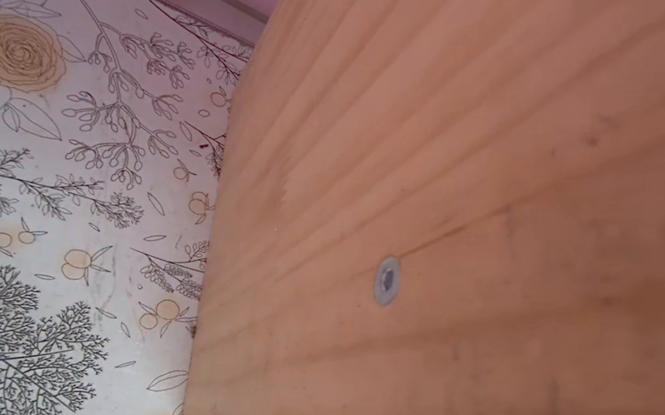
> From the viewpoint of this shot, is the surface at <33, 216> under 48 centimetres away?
yes
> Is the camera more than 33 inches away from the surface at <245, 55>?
no
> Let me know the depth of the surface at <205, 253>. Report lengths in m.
approximately 0.294 metres
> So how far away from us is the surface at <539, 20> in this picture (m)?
approximately 0.074 metres
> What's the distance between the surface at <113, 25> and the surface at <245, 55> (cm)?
approximately 7.3 centimetres
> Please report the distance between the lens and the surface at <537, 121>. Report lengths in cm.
approximately 6.8 centimetres
